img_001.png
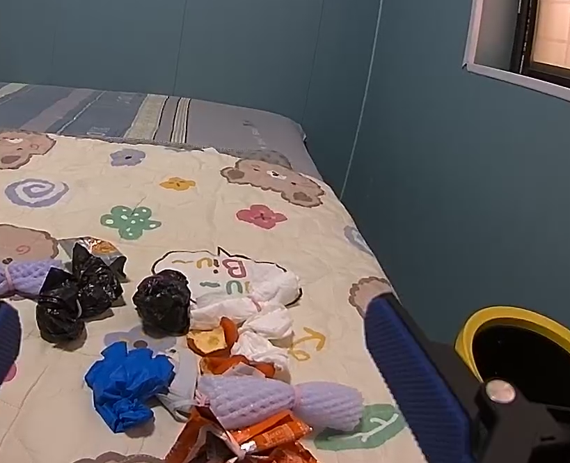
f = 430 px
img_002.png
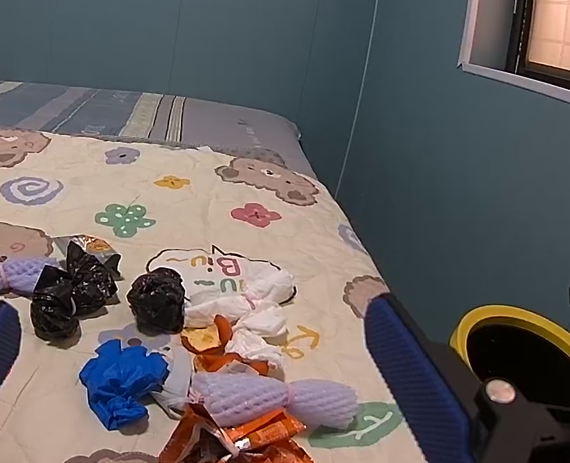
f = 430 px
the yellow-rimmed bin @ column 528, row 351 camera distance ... 0.57 metres
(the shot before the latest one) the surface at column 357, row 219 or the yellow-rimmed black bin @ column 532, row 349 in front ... the yellow-rimmed black bin @ column 532, row 349
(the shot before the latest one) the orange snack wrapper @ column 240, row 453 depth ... 0.29 metres
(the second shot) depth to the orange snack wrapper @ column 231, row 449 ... 0.29 metres
